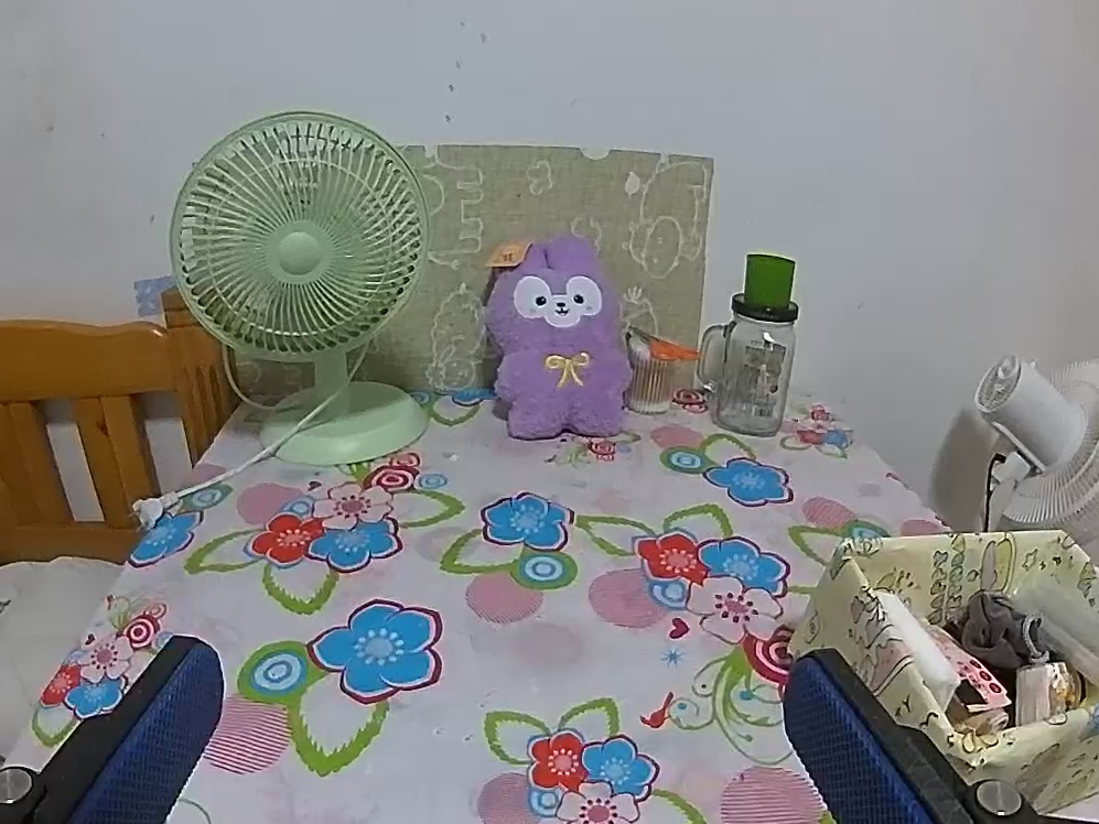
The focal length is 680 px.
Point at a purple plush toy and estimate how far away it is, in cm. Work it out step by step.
Location: (549, 313)
Edge pixels: (500, 348), (620, 329)
Span in the image = √((620 − 500)² + (348 − 329)²) = 121 px
Physical span ≈ 12.6 cm
Distance from the camera = focal length × physical span ÷ span in the image = 680 × 12.6 ÷ 121 = 70.8 cm
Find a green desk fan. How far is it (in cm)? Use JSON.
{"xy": [299, 218], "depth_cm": 49.5}
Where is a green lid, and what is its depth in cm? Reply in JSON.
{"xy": [769, 273], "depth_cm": 63.0}
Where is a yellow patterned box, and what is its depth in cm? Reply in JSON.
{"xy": [997, 562], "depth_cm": 34.0}
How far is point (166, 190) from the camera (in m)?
0.675
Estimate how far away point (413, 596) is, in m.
0.459
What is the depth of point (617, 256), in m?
0.751
